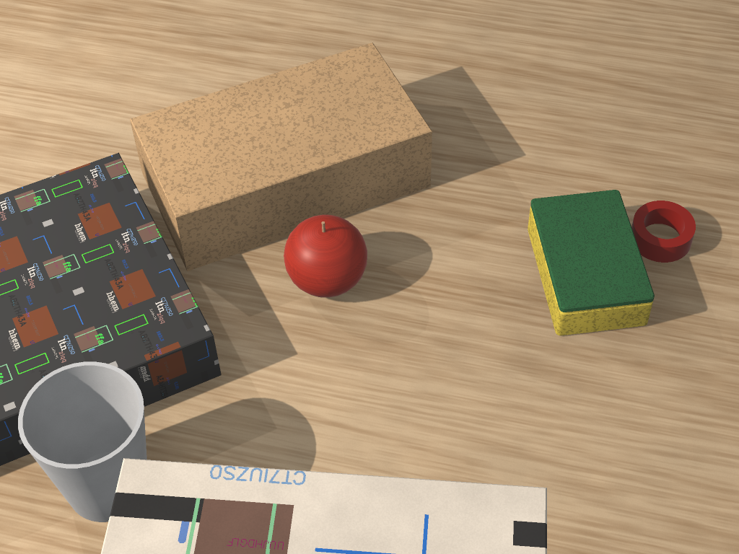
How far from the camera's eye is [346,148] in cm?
100.6

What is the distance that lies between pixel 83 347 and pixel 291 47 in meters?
0.398

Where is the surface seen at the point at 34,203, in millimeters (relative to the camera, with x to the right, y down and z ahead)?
(-261, -58, 996)

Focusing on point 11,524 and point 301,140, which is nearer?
point 11,524

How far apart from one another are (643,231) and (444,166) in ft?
0.586

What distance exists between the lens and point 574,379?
94.8cm

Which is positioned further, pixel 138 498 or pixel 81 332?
pixel 81 332

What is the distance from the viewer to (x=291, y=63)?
1165 millimetres

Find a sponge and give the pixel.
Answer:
[589, 262]

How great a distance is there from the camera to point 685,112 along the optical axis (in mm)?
1116

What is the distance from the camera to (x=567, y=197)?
101.0 cm

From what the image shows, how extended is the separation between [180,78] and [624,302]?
1.512ft

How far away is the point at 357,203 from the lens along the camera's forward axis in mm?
1044

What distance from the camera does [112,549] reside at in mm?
556

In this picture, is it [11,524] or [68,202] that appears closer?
[11,524]

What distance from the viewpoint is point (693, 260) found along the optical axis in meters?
1.015

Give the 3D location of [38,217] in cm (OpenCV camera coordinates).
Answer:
(-25.5, -4.6, 98.6)

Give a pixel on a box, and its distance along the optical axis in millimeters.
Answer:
[282, 154], 1003 millimeters
